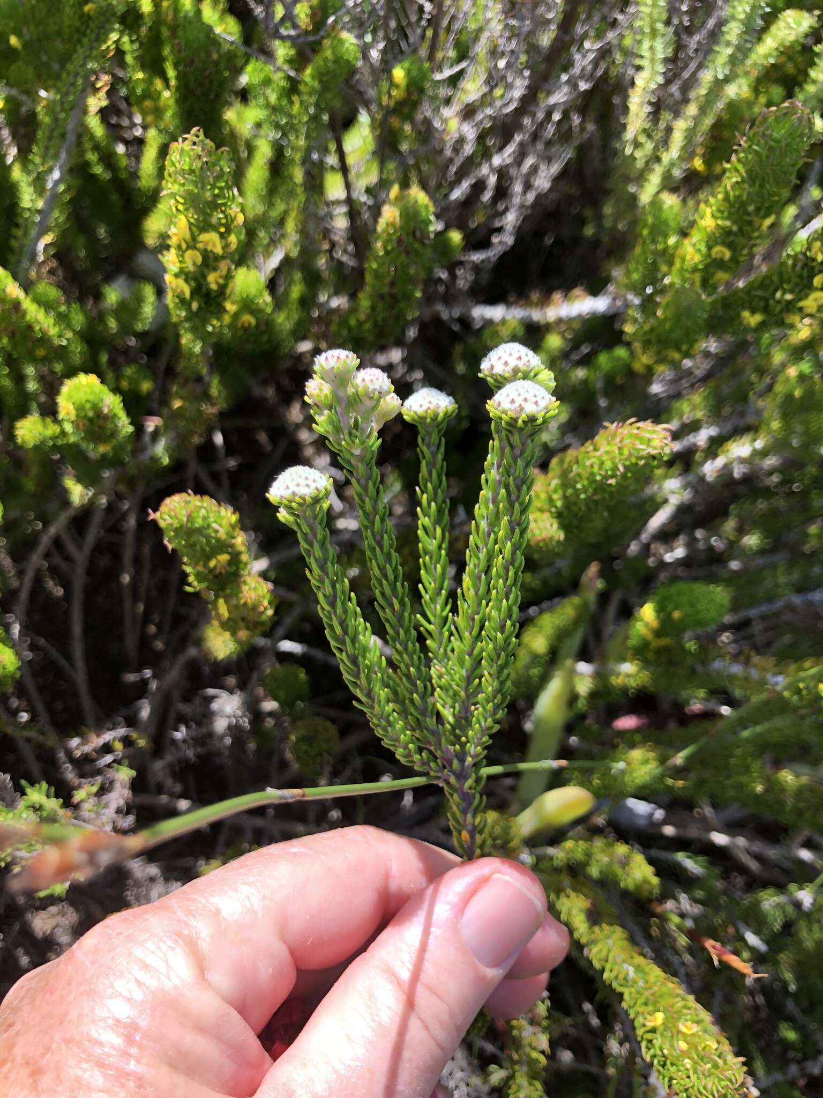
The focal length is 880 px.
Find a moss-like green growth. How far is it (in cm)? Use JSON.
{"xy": [218, 570], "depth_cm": 24.0}
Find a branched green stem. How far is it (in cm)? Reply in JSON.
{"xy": [392, 592], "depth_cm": 18.3}
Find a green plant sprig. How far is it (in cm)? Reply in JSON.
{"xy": [488, 600], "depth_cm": 19.0}
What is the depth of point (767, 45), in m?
0.279
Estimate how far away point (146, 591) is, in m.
0.353
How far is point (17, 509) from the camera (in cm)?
29.9
